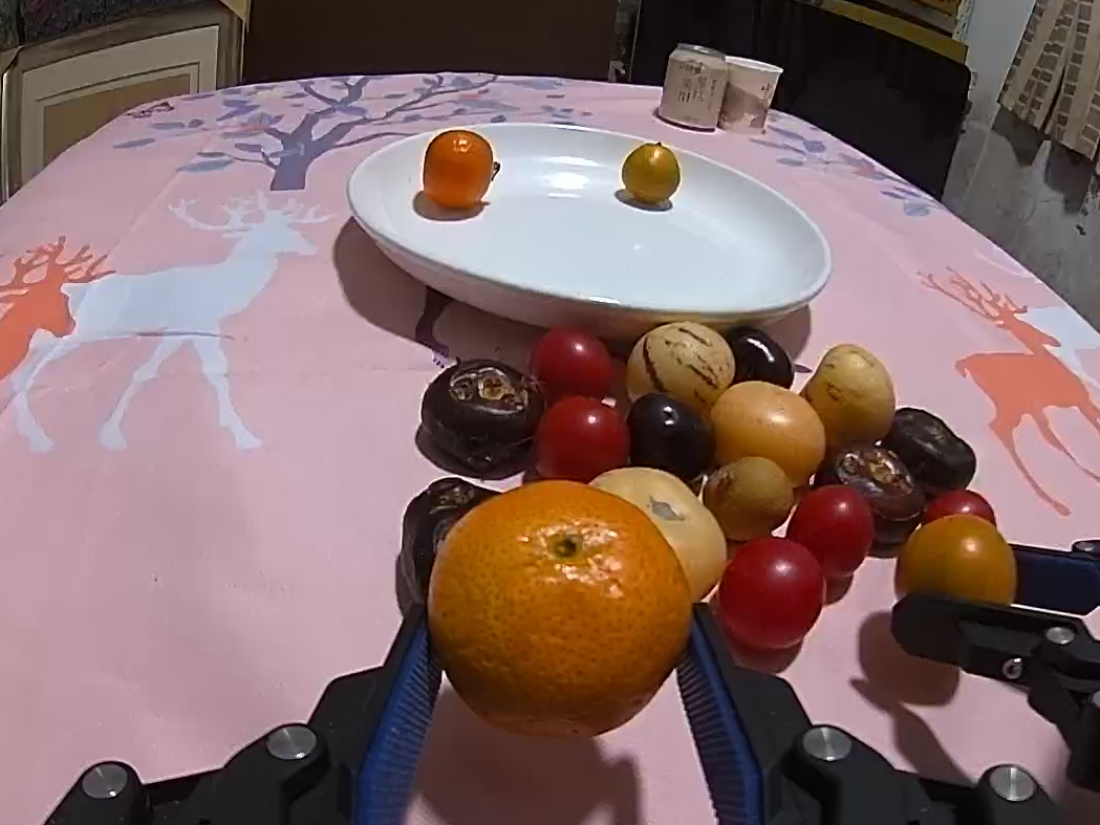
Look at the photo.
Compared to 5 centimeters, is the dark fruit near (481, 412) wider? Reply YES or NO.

NO.

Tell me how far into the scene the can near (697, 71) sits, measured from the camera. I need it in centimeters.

57.2 centimeters.

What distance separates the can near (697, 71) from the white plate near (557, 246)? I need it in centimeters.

40.9 centimeters.

